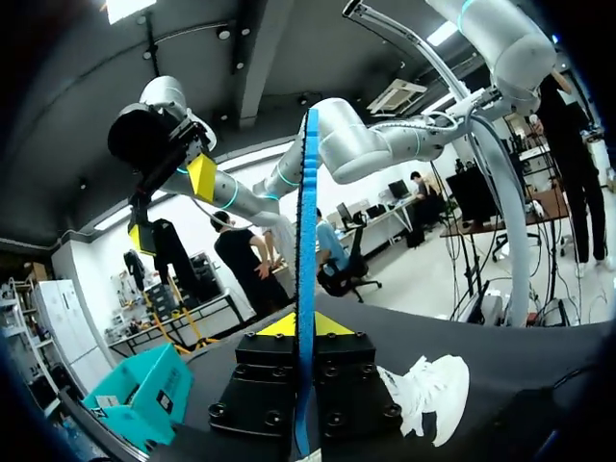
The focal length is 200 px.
Operator: Determine the distance from the spot at (x=337, y=273) to the spot at (x=347, y=95).
[1] 7.03 m
[2] 3.72 m
[3] 1.97 m
[4] 13.27 m
Robot: 2
Operator: Determine the distance from the spot at (x=163, y=278) to the spot at (x=345, y=301).
[1] 3.74 m
[2] 0.93 m
[3] 1.86 m
Robot: 3
Operator: Determine the distance from the spot at (x=263, y=166) to the spot at (x=228, y=159).
[1] 7.54 m
[2] 0.72 m
[3] 3.45 m
[4] 1.58 m
Robot: 2
Operator: how much behind the spot at (x=337, y=273) is the spot at (x=263, y=166)
[1] 0.93 m
[2] 0.50 m
Robot: 1
Operator: Could you estimate how far the spot at (x=228, y=159) is from the camera?
[1] 12.27 m
[2] 5.87 m
[3] 2.81 m
Robot: 3
Operator: Depth of the spot at (x=194, y=227) from the viewer?
[1] 2.88 m
[2] 6.33 m
[3] 13.91 m
Robot: 1
Operator: Which is nearest the camera out of the spot at (x=163, y=278) and the spot at (x=345, y=301)?
[1] the spot at (x=345, y=301)
[2] the spot at (x=163, y=278)
Robot: 1
Operator: Estimate the distance from the camera to the spot at (x=347, y=95).
[1] 3.59 m
[2] 1.95 m
Robot: 1
